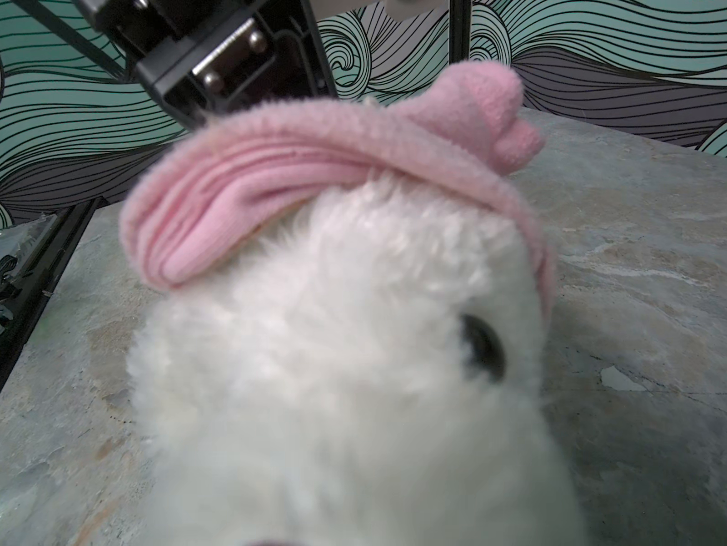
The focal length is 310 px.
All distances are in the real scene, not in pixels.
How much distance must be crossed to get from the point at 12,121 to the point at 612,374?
758 mm

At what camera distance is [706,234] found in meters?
0.246

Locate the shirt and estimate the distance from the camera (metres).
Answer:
(299,156), 0.058 metres

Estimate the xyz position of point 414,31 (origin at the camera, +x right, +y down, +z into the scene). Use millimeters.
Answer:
(102, -450, 602)

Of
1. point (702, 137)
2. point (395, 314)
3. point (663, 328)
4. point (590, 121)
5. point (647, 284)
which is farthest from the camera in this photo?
point (590, 121)

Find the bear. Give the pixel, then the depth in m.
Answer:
(336,354), 0.049 m

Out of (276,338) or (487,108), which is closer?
(276,338)

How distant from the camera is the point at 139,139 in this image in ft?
1.704

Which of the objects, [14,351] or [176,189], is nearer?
[176,189]

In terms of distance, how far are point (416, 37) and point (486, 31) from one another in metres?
0.135

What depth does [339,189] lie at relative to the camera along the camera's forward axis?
0.060 meters

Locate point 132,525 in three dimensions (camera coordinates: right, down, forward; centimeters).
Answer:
(-12.5, 12.8, 17.1)

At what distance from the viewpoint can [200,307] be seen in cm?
6.0

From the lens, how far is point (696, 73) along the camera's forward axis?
1.133 ft

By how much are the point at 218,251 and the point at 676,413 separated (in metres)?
0.233

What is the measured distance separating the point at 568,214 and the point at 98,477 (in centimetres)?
41.2

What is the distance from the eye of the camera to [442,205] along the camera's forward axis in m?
0.061

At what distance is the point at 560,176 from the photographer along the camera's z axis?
344mm

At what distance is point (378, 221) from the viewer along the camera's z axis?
5.7 centimetres
